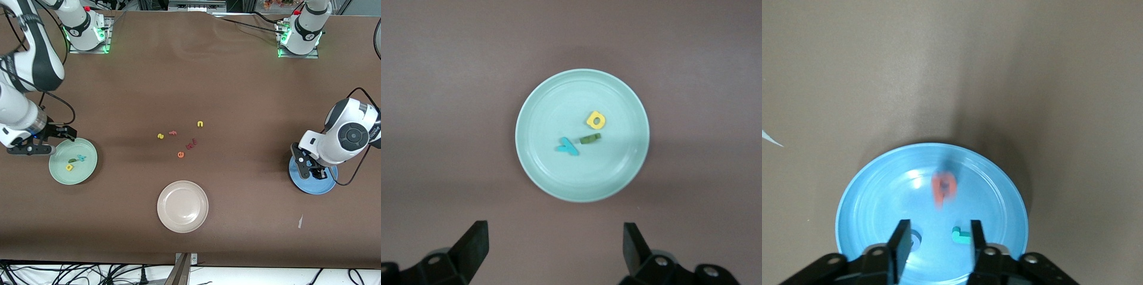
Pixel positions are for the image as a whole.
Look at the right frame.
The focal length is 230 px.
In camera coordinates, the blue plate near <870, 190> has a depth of 24 centimetres.
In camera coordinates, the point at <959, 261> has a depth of 26 centimetres.
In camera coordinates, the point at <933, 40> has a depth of 22 centimetres.
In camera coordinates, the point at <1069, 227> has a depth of 26 centimetres.
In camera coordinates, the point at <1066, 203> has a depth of 25 centimetres.
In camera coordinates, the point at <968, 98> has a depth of 23 centimetres.
